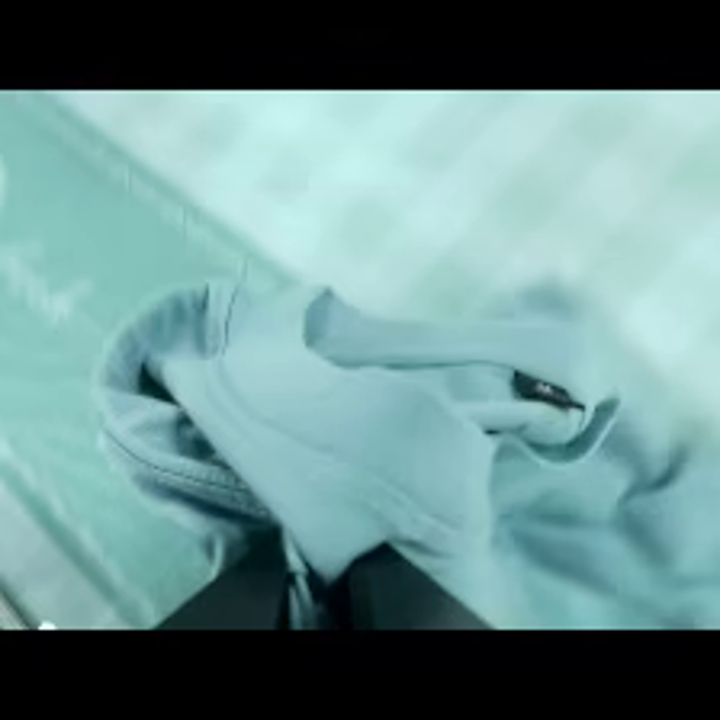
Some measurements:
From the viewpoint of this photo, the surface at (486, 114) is 48 cm away.
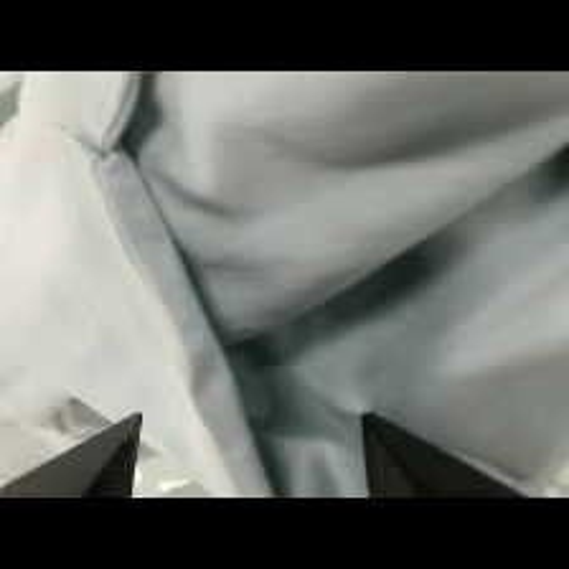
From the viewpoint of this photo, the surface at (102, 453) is 16 cm away.
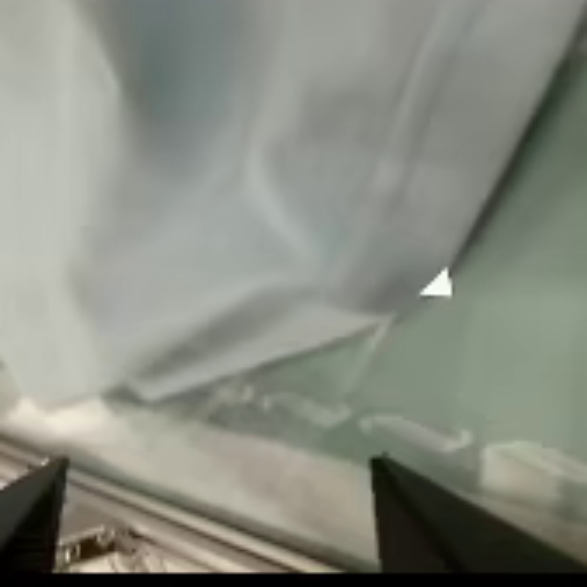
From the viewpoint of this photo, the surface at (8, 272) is 31 cm away.
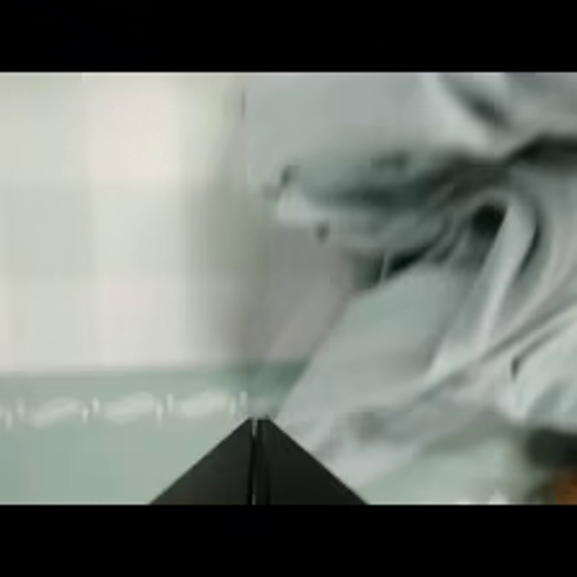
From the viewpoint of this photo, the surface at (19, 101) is 26 cm away.
